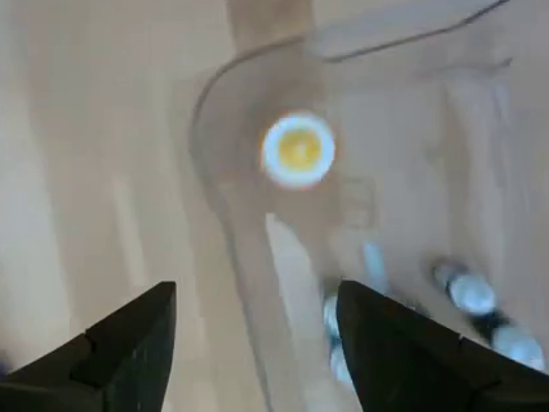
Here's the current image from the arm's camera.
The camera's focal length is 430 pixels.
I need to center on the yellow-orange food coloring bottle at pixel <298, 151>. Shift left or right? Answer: right
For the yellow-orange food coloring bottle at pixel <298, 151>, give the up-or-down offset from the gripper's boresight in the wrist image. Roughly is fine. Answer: up 3 cm
